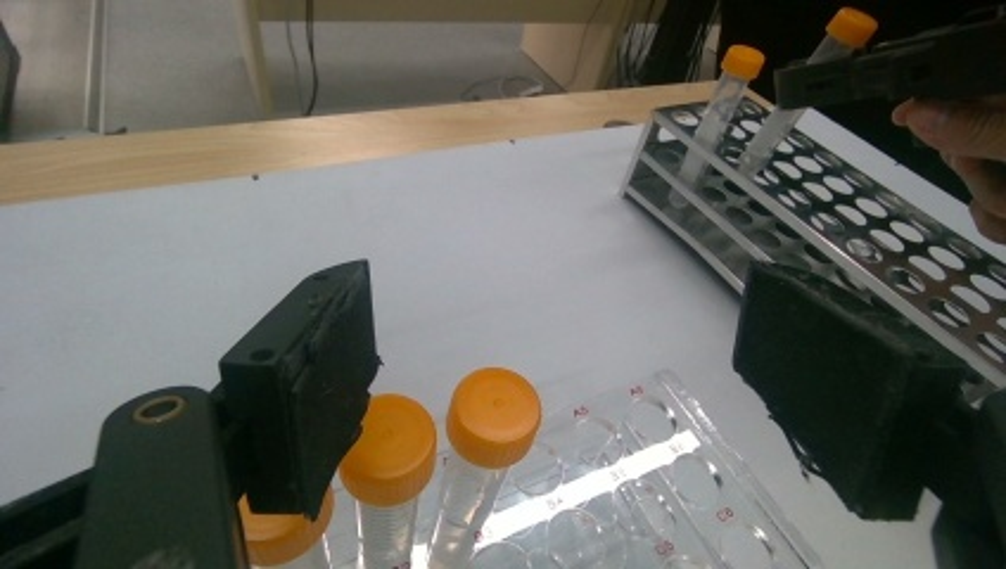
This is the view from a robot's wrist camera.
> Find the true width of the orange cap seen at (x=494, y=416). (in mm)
19mm.
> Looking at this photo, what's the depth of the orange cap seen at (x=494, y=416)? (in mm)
113mm.
